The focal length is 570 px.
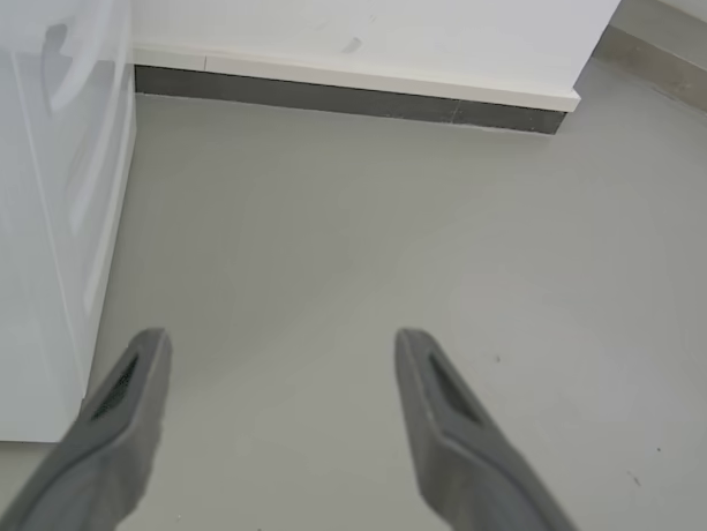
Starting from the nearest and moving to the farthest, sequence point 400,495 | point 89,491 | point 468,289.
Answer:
1. point 89,491
2. point 400,495
3. point 468,289

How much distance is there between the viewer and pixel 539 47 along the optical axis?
91.1cm

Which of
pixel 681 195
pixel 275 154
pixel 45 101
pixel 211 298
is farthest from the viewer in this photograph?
pixel 681 195

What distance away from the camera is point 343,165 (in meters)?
0.836

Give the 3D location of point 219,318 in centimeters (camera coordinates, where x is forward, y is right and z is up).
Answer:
(60.1, -14.5, -5.6)

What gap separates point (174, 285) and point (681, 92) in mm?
1134

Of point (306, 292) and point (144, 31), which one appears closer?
point (306, 292)

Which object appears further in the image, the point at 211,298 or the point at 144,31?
the point at 144,31

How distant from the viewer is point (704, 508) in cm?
59.0

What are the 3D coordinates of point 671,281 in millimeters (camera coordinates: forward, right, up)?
(832, 427, -23)

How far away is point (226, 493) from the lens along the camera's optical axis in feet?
1.542

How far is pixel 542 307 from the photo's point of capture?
73.2 centimetres

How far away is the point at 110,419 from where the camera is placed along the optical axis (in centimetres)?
8.2

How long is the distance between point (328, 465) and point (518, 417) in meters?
0.214

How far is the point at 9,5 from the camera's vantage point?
25.0 centimetres

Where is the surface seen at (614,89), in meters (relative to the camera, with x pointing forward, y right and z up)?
(1.194, 0.493, 0.335)

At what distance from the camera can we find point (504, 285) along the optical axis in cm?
74.2

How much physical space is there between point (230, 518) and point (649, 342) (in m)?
0.552

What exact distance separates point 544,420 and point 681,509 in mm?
150

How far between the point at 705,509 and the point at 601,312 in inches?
9.83

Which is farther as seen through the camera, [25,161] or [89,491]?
[25,161]

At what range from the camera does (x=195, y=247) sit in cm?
66.5

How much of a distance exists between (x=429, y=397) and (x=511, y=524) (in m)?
0.025
